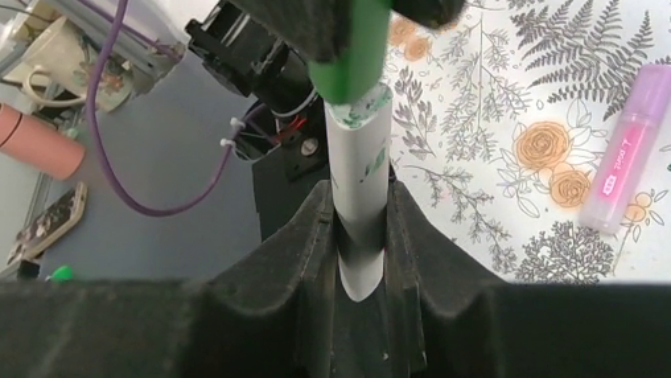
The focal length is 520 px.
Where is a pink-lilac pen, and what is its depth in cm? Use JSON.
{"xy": [629, 146], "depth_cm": 32.1}
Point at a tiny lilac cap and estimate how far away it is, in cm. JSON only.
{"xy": [655, 79], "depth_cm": 33.2}
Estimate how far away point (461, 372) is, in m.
0.045
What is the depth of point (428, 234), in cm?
10.1
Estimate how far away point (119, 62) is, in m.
0.815
